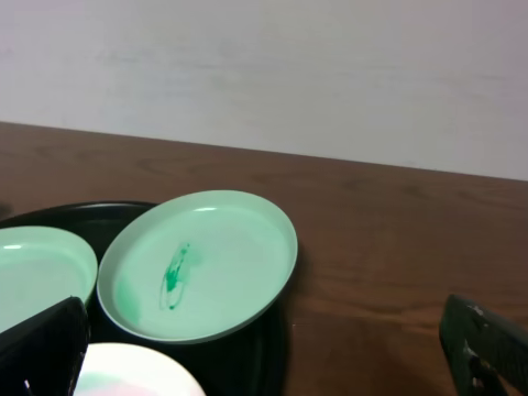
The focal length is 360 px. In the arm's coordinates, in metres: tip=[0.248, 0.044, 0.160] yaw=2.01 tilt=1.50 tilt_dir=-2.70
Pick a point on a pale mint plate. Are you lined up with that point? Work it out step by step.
Pale mint plate: at (198, 262)
Going straight down, the gripper lands: below the image
Gap right in the image ≈ -0.060 m
Gap up in the image ≈ 0.211 m
Image right, in the arm's axes = (cos(yaw), sin(yaw)) = (cos(2.01), sin(2.01)) = (-0.425, 0.905)
Image up, in the arm's axes = (-sin(yaw), cos(yaw)) = (-0.905, -0.425)
Move = gap right · image right + gap up · image up = -0.060 · (-0.425, 0.905) + 0.211 · (-0.905, -0.425) = (-0.165, -0.144) m
New position = tip + move = (0.248, 0.044) + (-0.165, -0.144) = (0.083, -0.100) m
Distance to move = √((-0.165)² + (-0.144)²) = 0.219 m
Lined up (within 0.02 m)? 0.219 ≥ 0.02, so no
